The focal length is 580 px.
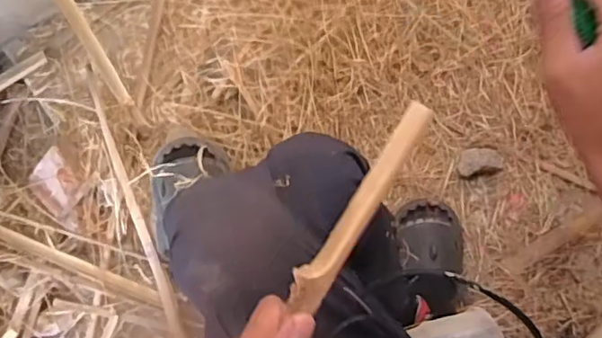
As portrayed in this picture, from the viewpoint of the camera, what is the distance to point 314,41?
1.017 meters

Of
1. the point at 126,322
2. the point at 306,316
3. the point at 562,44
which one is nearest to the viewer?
the point at 306,316

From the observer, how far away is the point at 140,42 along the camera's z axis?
1.054 m

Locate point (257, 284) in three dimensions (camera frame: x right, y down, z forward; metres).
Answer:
(-0.033, 0.086, 0.430)

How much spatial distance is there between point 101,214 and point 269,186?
21.96 inches

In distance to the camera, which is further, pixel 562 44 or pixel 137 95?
pixel 137 95

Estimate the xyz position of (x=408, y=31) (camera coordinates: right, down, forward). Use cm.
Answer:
(19.5, -24.8, 104.5)

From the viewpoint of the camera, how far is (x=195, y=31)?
1065mm

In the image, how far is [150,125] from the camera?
100.4 centimetres

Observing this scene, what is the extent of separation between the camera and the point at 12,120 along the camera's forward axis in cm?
104.5

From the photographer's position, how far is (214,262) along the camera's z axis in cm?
42.7

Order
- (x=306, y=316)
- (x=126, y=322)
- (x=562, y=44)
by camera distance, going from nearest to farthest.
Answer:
(x=306, y=316) → (x=562, y=44) → (x=126, y=322)

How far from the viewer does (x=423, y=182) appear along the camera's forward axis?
1.006m

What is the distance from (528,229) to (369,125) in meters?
0.327

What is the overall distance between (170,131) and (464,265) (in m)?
0.553

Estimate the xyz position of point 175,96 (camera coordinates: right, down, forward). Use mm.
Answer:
(-219, -126, 1008)

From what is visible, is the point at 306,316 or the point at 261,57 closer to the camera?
the point at 306,316

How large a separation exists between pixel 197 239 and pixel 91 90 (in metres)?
0.672

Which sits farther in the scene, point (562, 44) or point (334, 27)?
point (334, 27)

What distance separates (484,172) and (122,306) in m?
0.664

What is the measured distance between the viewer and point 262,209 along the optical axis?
0.470m

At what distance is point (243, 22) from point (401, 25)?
286 millimetres

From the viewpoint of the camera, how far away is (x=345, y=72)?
1022 mm
